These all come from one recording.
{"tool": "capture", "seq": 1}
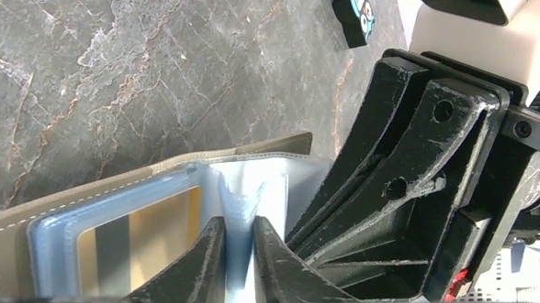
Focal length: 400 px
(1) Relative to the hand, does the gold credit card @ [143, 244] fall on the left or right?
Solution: Left.
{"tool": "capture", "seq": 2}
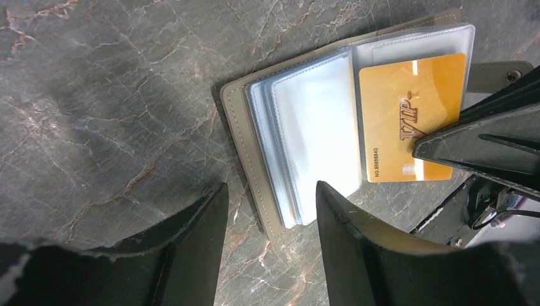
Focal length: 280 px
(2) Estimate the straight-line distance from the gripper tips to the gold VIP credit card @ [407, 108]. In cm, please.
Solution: 9.4 cm.
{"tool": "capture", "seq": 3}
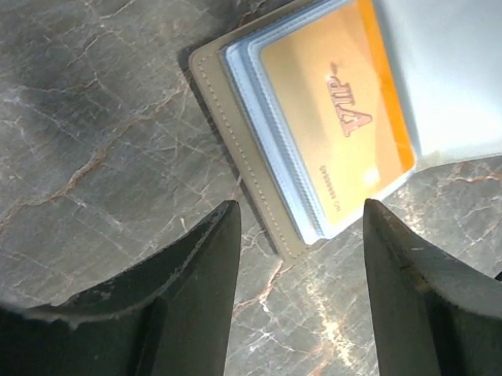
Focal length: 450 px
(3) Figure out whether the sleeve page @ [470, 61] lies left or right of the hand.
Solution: Right.
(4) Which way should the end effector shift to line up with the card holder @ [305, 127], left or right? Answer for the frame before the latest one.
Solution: Right.
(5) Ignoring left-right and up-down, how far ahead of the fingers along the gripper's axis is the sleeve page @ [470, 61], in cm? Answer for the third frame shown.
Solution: 7.0 cm.
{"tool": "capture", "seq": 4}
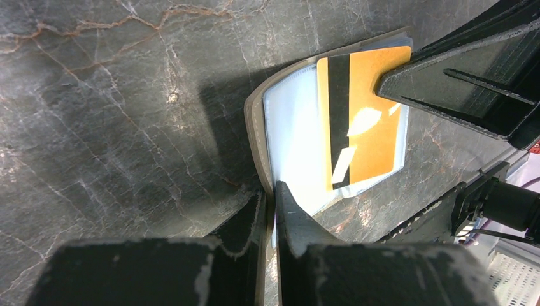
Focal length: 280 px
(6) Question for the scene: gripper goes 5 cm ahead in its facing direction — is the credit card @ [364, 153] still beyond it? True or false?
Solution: False.
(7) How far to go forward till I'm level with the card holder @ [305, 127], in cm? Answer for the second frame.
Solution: 2.6 cm.
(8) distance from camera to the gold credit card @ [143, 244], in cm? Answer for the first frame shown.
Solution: 13.7 cm.
